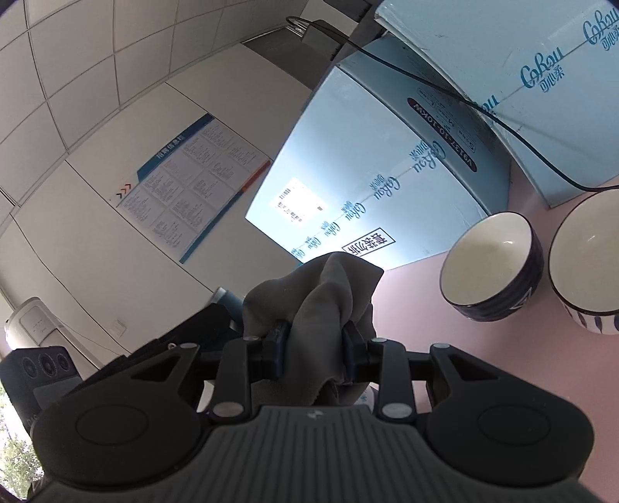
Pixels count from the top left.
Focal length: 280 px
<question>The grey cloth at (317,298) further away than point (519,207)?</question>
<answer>No</answer>
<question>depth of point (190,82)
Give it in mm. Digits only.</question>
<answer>2252</answer>
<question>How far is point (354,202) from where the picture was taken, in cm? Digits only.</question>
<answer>42.2</answer>
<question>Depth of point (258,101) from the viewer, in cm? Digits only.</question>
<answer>251.8</answer>
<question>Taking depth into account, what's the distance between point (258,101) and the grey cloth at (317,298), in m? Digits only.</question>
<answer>2.901</answer>
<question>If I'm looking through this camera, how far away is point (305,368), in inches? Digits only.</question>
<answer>3.9</answer>
